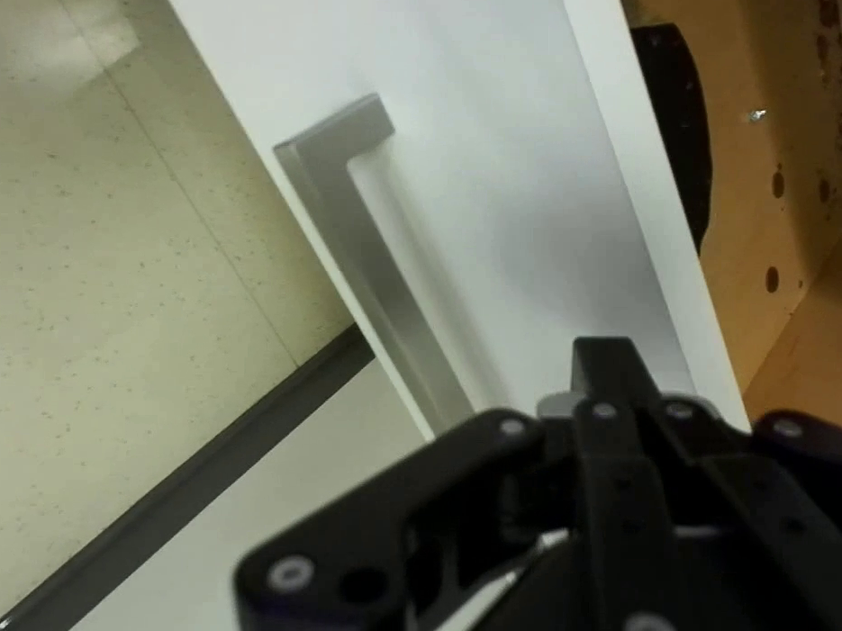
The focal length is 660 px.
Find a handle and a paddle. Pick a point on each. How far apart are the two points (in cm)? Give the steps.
Handle: at (381, 283), depth ≈ 20.0 cm
Paddle: at (682, 126), depth ≈ 38.2 cm
Difference across the image ≈ 17.6 cm
Depth difference = 38.2 - 20.0 = 18.2 cm
Straight-line distance = sqrt(difference across the image^2 + depth difference^2) = sqrt(17.6^2 + 18.2^2) = 25.3 cm
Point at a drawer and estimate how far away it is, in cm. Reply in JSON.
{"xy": [656, 191], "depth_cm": 16.1}
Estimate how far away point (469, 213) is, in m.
0.20
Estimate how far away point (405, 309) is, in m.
0.21
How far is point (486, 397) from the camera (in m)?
0.24
